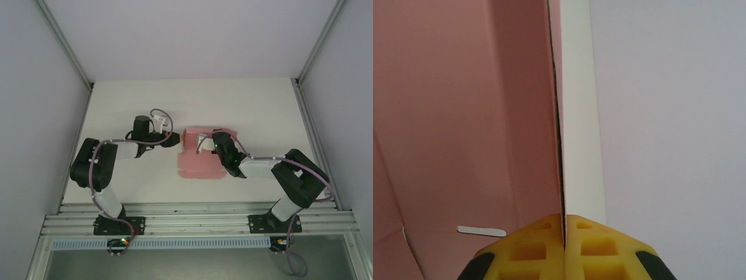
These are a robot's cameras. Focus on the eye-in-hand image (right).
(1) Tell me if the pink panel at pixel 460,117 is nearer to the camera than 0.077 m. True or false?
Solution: false
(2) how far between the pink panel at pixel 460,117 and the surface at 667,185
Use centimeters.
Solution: Roughly 44.7 cm.
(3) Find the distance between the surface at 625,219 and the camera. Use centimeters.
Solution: Approximately 52.9 cm.
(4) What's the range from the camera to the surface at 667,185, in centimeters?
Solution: Around 46.0 cm.
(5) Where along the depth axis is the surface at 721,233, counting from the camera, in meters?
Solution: 0.430 m.
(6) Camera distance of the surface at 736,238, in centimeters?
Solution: It's 42.0 cm away.
